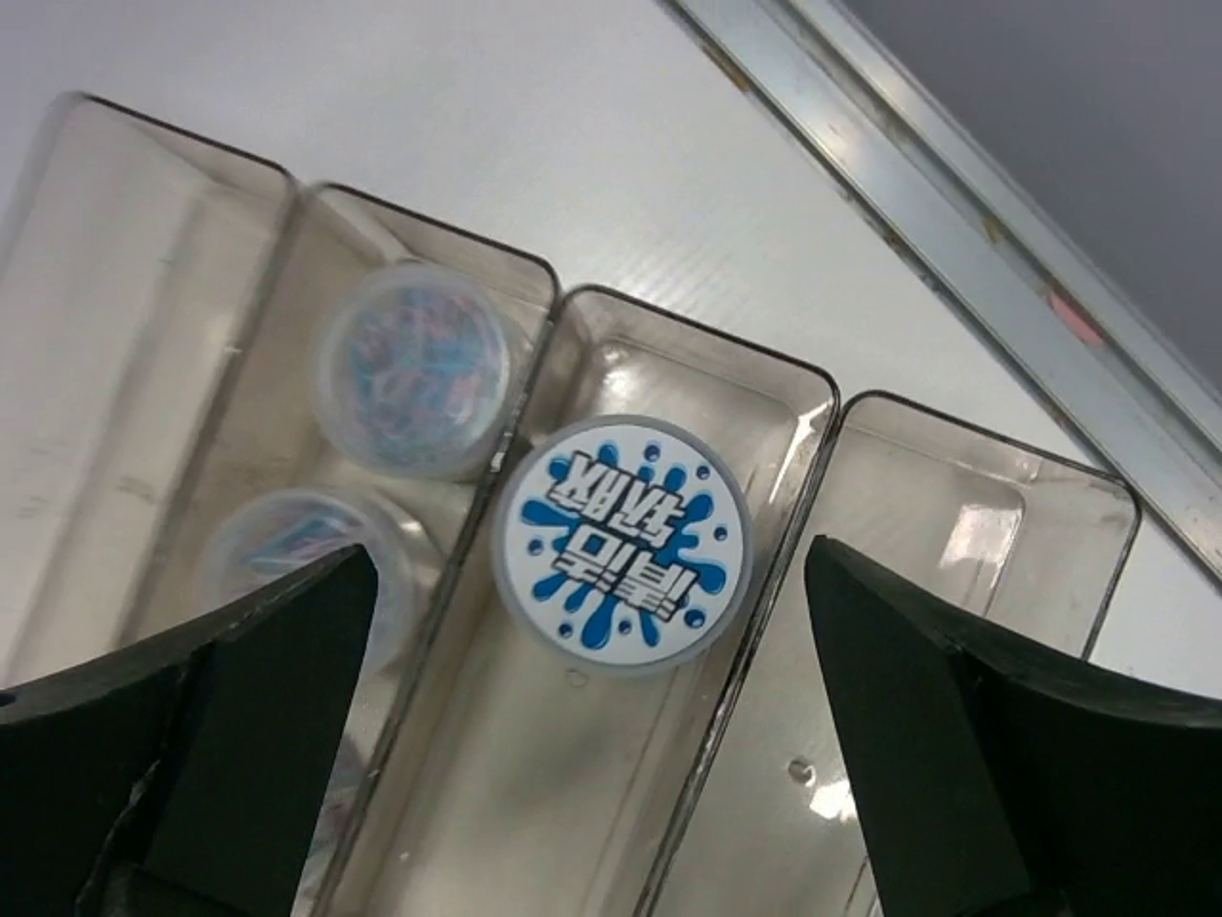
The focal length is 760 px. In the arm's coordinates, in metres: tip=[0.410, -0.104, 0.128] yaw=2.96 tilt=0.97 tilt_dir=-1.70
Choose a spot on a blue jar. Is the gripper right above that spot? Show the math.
Blue jar: pixel (619, 541)
Spot straight below the gripper: (606, 557)
Error right in the image ~ 0.003 m
Error up in the image ~ 0.004 m
Image right, in the arm's axes = (cos(yaw), sin(yaw)) = (cos(2.96), sin(2.96)) = (-0.984, 0.181)
Image up, in the arm's axes = (-sin(yaw), cos(yaw)) = (-0.181, -0.984)
Move = error right * image right + error up * image up = 0.003 * (-0.984, 0.181) + 0.004 * (-0.181, -0.984) = (-0.004, -0.003) m
Target = tip + move = (0.410, -0.104) + (-0.004, -0.003) = (0.406, -0.107) m
Length of the move = sqrt((-0.004)**2 + (-0.003)**2) = 0.005 m
Lined up (within 0.02 m)? 0.005 < 0.02, so yes
